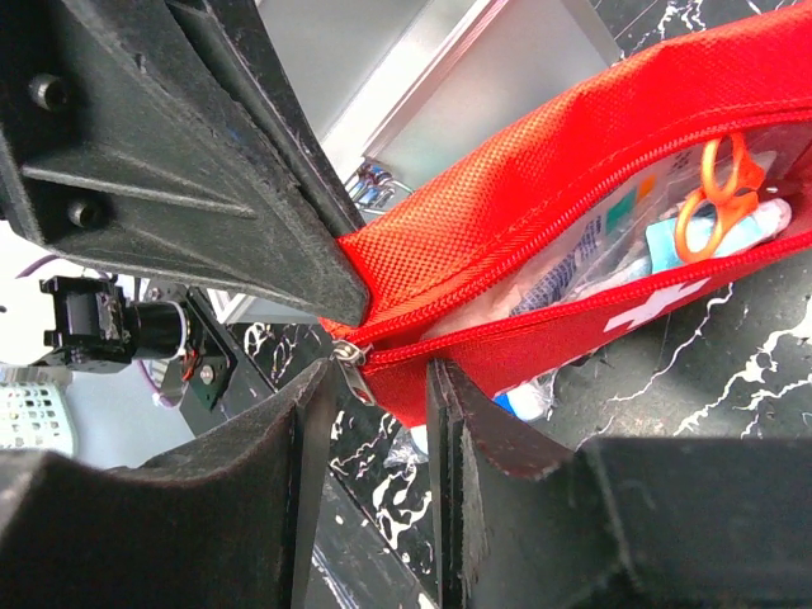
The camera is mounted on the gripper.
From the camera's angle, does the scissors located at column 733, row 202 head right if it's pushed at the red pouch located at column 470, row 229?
no
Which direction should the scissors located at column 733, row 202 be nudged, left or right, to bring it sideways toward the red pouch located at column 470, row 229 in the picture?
left
